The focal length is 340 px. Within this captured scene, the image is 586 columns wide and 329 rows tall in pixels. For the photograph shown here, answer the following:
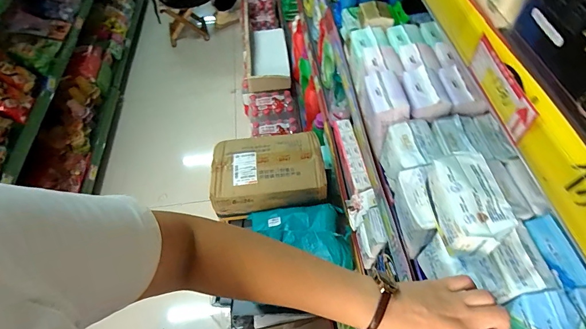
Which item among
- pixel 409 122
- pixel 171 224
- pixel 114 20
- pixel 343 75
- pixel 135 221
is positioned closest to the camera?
pixel 135 221

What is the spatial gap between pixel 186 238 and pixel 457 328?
0.945ft

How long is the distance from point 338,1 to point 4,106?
138.7 cm

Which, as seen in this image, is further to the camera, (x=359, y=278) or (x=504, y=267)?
(x=504, y=267)

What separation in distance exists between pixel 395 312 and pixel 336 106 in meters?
0.892

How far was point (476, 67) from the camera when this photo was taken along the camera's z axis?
0.942 feet

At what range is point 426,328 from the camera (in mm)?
345

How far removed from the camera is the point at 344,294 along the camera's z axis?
35.6 cm

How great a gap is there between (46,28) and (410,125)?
2.030m

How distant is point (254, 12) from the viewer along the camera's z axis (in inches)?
95.57

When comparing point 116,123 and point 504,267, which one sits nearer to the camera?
point 504,267

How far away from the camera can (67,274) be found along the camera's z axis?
8.53 inches

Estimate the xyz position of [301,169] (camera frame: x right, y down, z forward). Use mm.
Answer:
(27, 18, 1095)

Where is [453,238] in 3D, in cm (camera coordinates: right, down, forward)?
(19.3, 8.9, 40.9)

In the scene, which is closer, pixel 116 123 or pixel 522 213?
pixel 522 213

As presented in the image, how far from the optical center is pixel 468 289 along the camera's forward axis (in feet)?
1.208

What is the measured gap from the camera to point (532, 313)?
0.397 metres

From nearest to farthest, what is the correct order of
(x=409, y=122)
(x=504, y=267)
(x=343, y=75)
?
(x=504, y=267) < (x=409, y=122) < (x=343, y=75)

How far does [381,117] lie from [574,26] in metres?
0.360

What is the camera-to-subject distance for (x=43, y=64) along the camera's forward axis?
1614 mm

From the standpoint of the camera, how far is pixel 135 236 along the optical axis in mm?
276

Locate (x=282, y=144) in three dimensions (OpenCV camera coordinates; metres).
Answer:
(-0.035, -0.071, 1.192)

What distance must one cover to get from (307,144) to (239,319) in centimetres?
59.7
